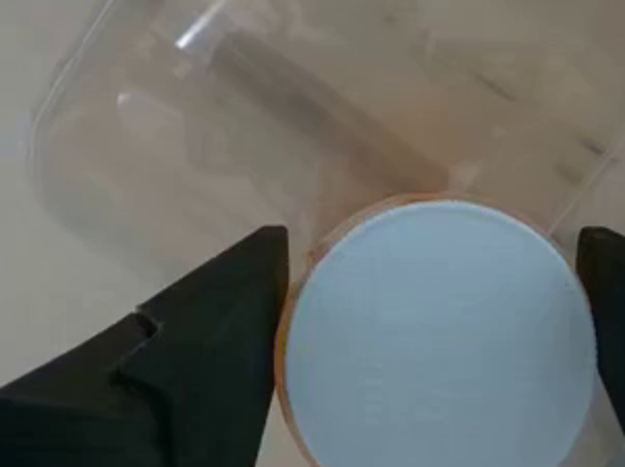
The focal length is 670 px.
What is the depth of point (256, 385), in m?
0.087
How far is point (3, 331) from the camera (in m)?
0.174
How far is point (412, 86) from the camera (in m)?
0.163
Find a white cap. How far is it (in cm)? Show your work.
Pixel: (439, 347)
Edge pixels: (285, 353), (594, 353)
Size in pixels = 594 - 285 = 309 px
Actual size: about 4.4 cm
Distance from the camera = focal length * actual size / size in pixels = 670 * 4.4 / 309 = 9.5 cm
